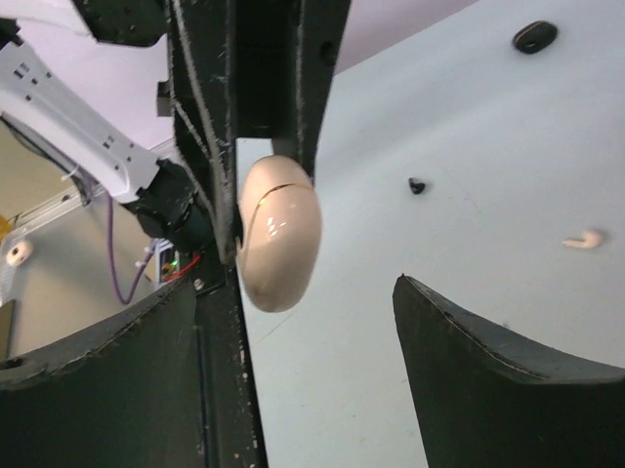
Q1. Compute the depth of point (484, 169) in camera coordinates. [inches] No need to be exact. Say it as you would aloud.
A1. twenty inches

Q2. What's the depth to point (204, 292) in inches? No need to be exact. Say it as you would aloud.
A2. twenty-two inches

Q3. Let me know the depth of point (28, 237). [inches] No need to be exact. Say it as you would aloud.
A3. thirty-four inches

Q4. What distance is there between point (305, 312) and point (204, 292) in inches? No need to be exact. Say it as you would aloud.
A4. six inches

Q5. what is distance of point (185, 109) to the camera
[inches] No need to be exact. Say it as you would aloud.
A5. seven inches

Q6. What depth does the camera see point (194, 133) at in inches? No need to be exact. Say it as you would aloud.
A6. seven inches

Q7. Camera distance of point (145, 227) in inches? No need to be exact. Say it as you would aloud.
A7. twenty-one inches

